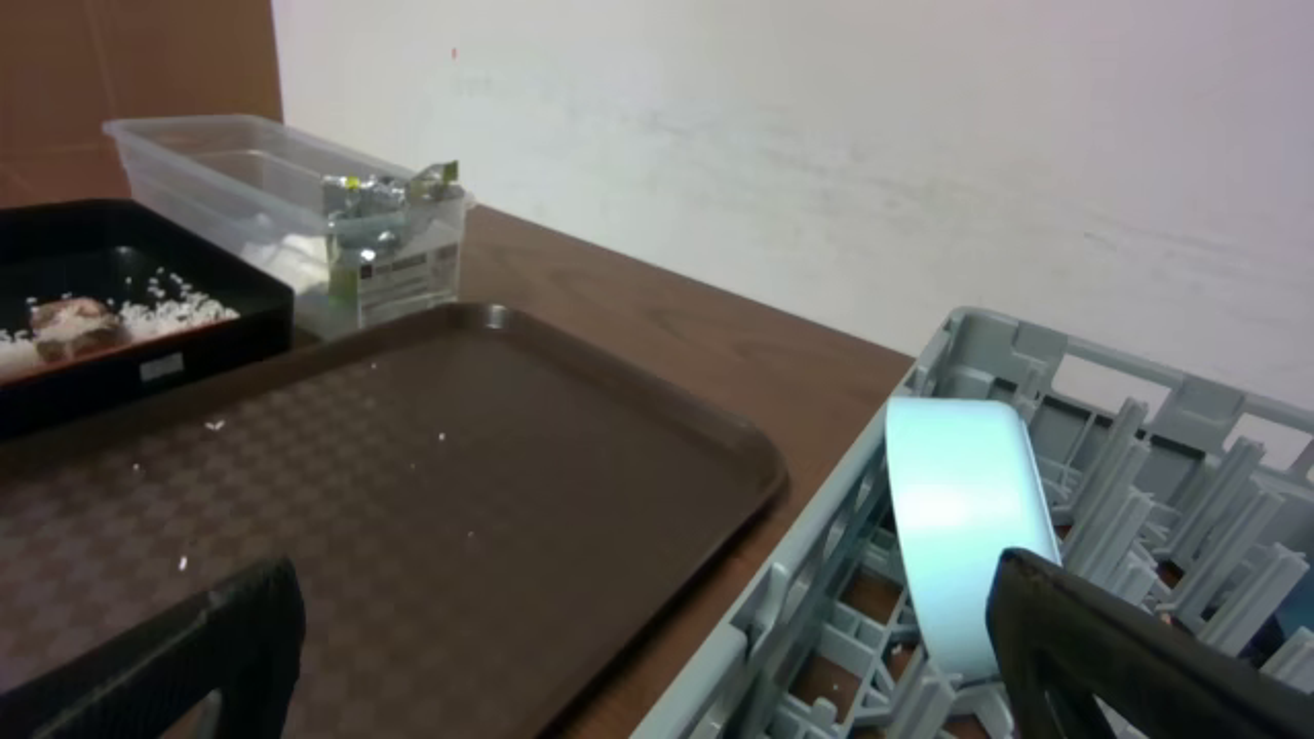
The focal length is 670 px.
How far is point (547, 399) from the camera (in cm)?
45.5
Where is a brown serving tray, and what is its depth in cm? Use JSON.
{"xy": [499, 489], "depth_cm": 36.9}
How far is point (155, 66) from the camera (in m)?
0.82
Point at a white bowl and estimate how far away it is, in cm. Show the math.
Position in the image: (965, 479)
Edges: (899, 546), (1048, 515)
Size in the image = √((1048 − 899)² + (546 − 515)²) = 152 px
Actual size ≈ 5.0 cm
Distance from the camera = focal length × actual size ÷ size in the image = 670 × 5.0 ÷ 152 = 22.0 cm
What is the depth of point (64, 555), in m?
0.29
